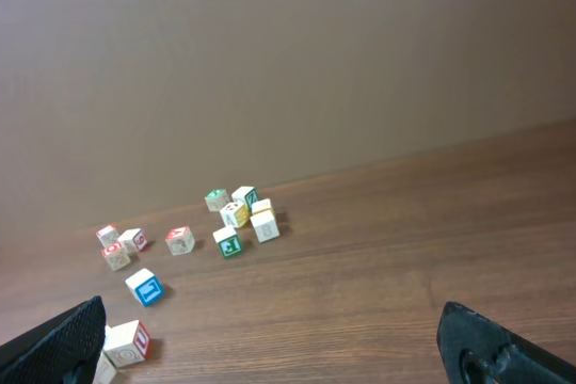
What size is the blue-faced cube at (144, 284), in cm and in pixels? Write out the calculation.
Real size ~ 4.5 cm
Endpoints: (136, 272), (155, 301)
Size in pixels = sqrt((155 - 136)**2 + (301 - 272)**2) = 35 px
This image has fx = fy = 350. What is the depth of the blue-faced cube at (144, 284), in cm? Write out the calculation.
Depth = focal length * real size / size in pixels = 350 * 4.5 / 35 = 45.0 cm
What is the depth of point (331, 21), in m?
0.510
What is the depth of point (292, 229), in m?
0.487
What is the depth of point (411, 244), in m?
0.386
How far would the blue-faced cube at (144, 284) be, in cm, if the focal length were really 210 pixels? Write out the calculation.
Depth = focal length * real size / size in pixels = 210 * 4.5 / 35 = 27.0 cm
